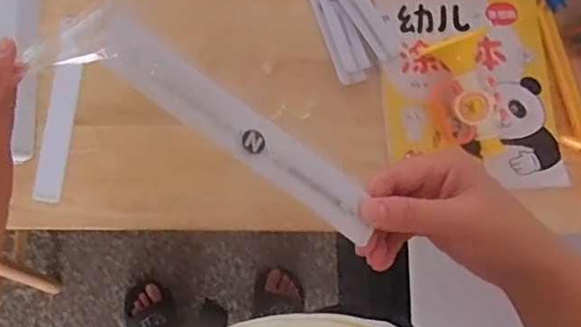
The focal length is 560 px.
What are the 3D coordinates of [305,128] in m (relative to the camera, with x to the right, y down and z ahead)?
(0.013, -0.040, 0.638)

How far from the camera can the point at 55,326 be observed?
3.890ft

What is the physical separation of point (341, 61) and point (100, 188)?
30.0cm

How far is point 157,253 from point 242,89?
2.413ft

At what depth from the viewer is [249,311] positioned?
1.253 m

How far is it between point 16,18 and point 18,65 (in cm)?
34.1

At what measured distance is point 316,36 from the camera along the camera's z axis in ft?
2.100

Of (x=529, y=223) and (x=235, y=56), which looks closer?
(x=529, y=223)

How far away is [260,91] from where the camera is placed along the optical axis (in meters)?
0.627

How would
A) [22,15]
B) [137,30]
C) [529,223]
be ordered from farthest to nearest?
[22,15], [529,223], [137,30]

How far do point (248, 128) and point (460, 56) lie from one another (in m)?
0.366

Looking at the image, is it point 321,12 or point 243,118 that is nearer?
point 243,118

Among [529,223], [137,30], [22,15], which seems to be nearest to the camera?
[137,30]

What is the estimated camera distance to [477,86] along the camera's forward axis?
0.626m

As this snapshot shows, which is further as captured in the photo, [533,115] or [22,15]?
[533,115]

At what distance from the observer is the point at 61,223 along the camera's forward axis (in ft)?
1.877

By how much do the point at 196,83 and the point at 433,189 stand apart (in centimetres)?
16.0

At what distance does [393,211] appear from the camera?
35.1cm

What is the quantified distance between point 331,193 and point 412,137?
31.8 centimetres

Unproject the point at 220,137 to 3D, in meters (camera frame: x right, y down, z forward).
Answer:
(-0.041, -0.016, 0.323)

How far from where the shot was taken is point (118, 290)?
1.225m

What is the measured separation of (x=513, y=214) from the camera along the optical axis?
36.3 centimetres

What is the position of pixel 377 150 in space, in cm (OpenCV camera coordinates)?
(9.1, -1.5, 64.4)
